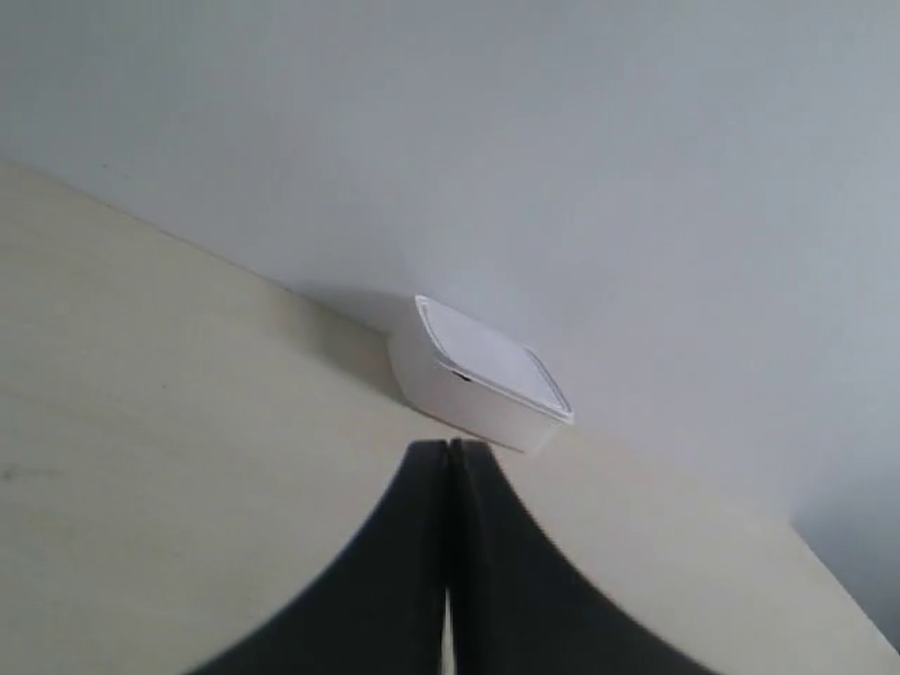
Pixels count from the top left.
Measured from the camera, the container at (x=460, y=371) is 63.1 centimetres away.
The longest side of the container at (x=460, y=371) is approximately 20.0 centimetres.
